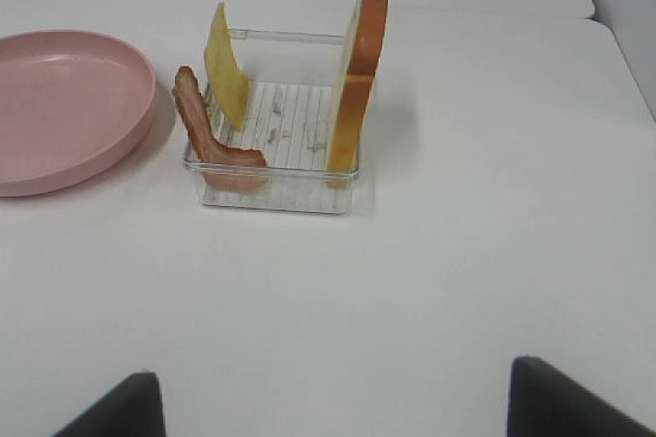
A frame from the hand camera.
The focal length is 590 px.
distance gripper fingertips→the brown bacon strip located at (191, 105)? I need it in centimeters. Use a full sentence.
Measured from the fingertips, the brown bacon strip located at (191, 105) is 36.4 cm away.
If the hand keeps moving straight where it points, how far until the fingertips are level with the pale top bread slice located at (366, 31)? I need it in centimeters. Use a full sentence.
In the gripper's forward direction, the gap from the tips to the pale top bread slice located at (366, 31) measures 33.2 cm.
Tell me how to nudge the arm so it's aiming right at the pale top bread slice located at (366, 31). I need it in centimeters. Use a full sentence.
To aim the arm at the pale top bread slice located at (366, 31), jog it 3.3 cm right and 6.6 cm up.
